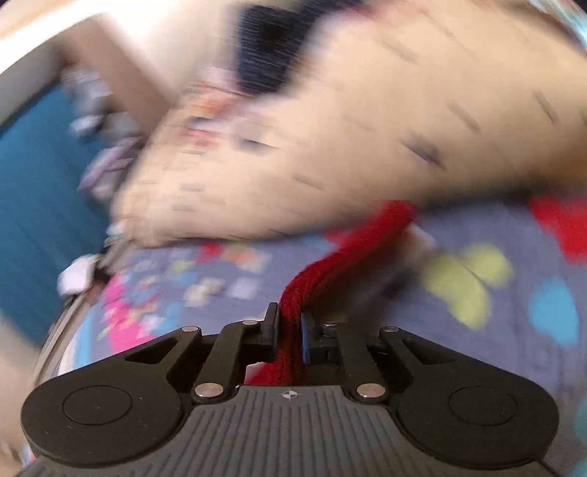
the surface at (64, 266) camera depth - 1709 mm
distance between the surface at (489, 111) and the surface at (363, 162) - 122 mm
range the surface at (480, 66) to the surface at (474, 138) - 60 mm
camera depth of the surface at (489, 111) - 142 mm
